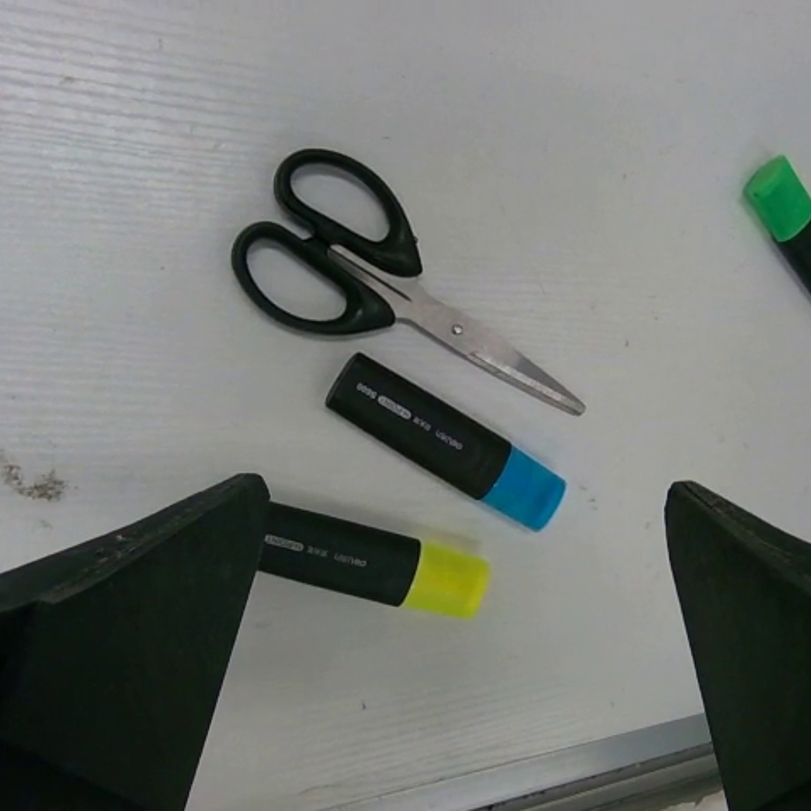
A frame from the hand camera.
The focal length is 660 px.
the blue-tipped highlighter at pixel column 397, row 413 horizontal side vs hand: left
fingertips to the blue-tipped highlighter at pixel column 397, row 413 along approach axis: 7.6cm
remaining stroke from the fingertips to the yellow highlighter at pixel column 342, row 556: 3.2cm
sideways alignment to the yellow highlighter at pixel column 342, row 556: left: 4.8cm
